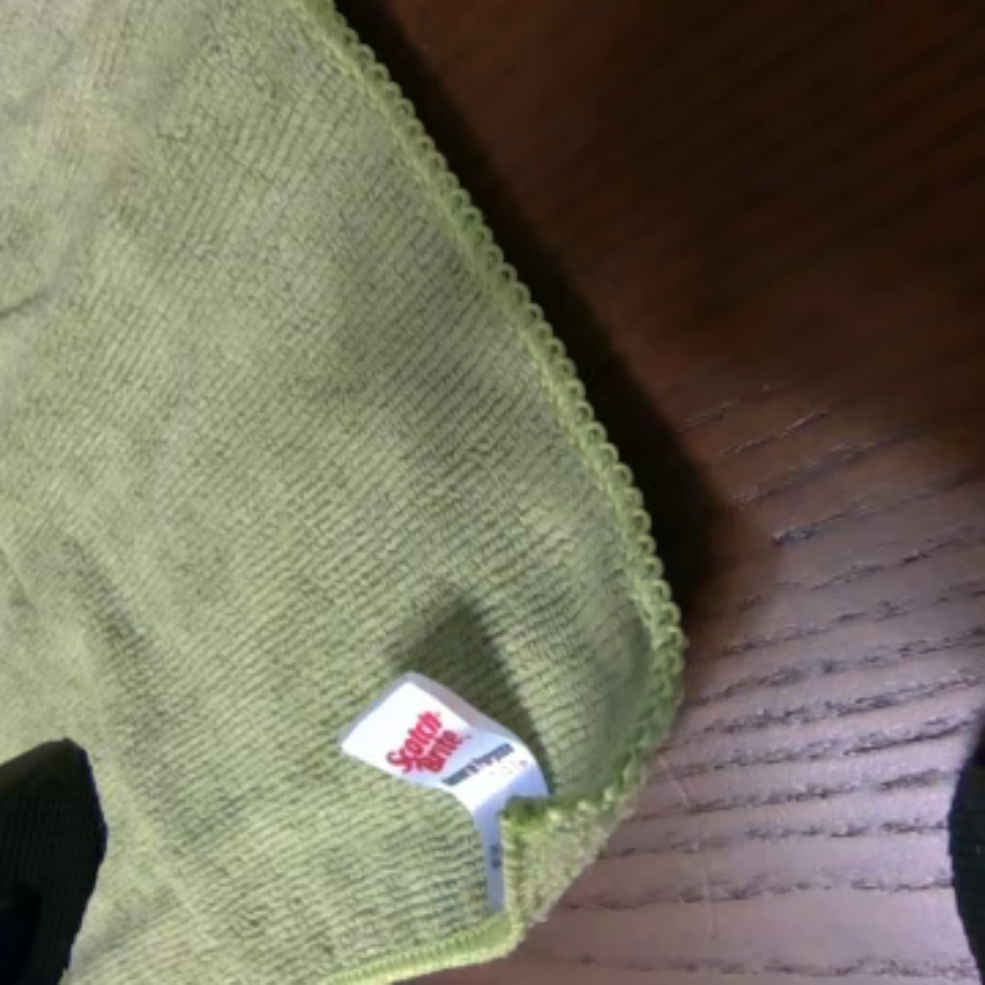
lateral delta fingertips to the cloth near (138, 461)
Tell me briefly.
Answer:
For the cloth near (138, 461): 7.0 cm to the left.
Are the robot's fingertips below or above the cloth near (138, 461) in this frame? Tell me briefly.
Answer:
The robot's fingertips appear below the cloth near (138, 461) in the frame.
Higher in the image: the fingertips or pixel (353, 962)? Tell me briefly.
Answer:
In the image, the fingertips appear higher than pixel (353, 962).
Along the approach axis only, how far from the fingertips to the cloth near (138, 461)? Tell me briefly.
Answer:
Estimated 7.7 cm.
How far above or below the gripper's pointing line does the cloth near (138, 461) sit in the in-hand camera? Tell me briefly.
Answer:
Target offset 0.9 cm up.
